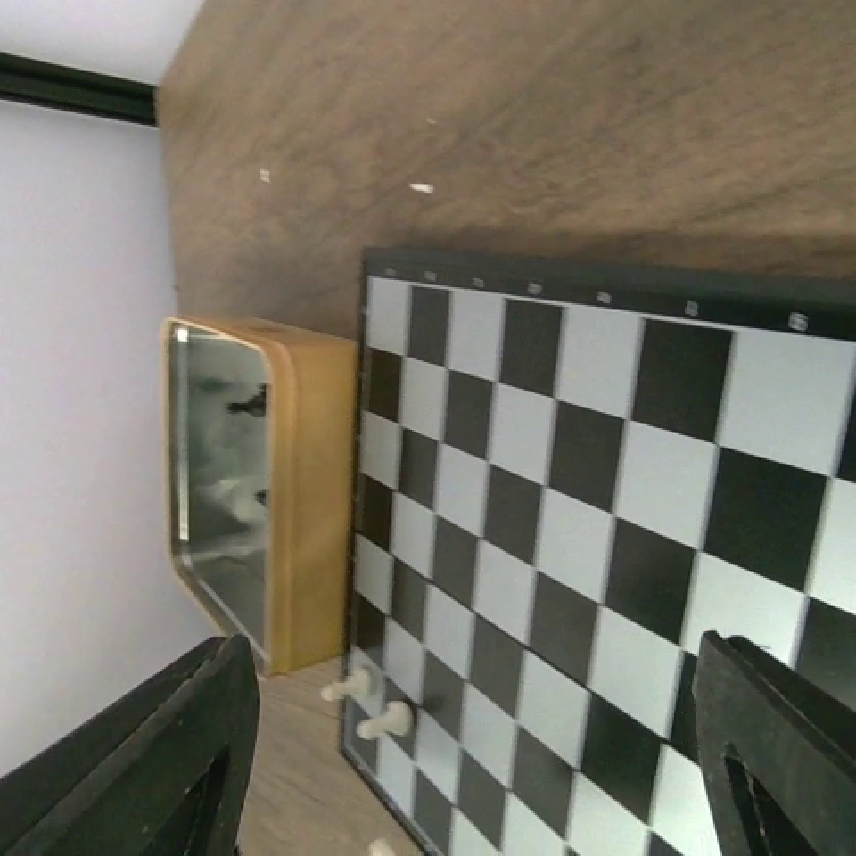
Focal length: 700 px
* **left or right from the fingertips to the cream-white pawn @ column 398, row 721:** Left.
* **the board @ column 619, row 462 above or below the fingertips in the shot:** Above.
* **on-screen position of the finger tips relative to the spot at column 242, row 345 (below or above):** Below.
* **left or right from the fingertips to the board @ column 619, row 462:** Right.
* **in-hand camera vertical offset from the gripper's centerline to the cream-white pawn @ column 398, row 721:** 19.3 centimetres down.
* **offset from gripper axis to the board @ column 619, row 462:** 4.6 centimetres right, 3.2 centimetres down.
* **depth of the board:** 22.0 centimetres.
